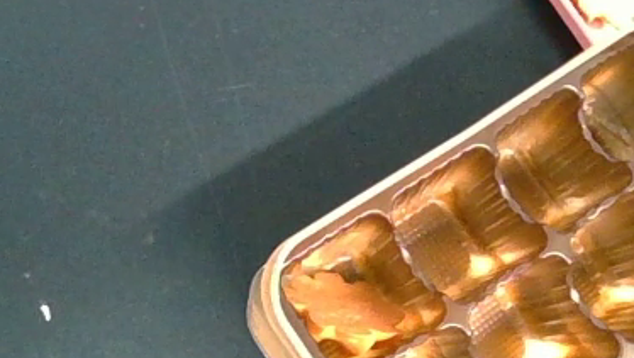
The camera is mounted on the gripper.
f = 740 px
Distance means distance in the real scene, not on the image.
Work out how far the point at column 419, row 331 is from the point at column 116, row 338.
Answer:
106 millimeters
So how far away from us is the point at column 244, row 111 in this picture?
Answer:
286 millimeters
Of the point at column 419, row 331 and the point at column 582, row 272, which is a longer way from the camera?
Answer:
The point at column 582, row 272
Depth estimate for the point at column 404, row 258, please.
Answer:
238 millimeters
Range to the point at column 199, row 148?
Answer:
279 millimeters
